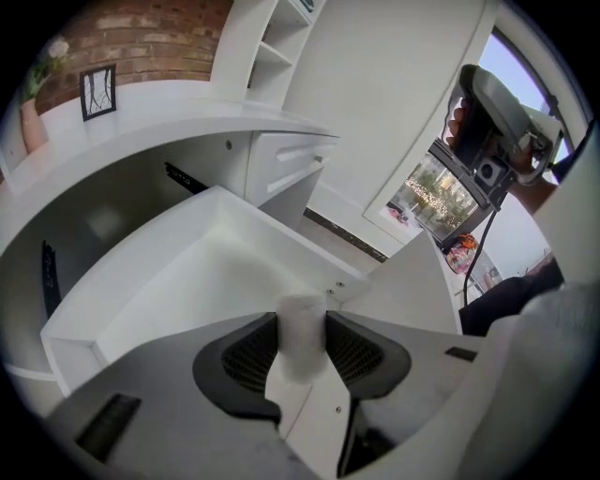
- Of the open white desk drawer at (179, 282) and pixel (385, 150), which sits deeper in the scene?
- pixel (385, 150)
- How far away from the viewer does pixel (249, 199) sit?
- 22.3 cm
- Which of pixel (313, 232) or pixel (232, 214) is the shorter distance from the camera?
- pixel (232, 214)
- So how far away from us is pixel (237, 187) in this picture?
- 20.5 cm
- How far back from the lens is pixel (284, 241)?
- 19.6 cm
- Measure the straight-line distance from pixel (284, 241) to the open white desk drawer at (179, 282).
- 16.7 cm
- From where this photo was taken, how far away is pixel (311, 369)?
- 9.3 cm
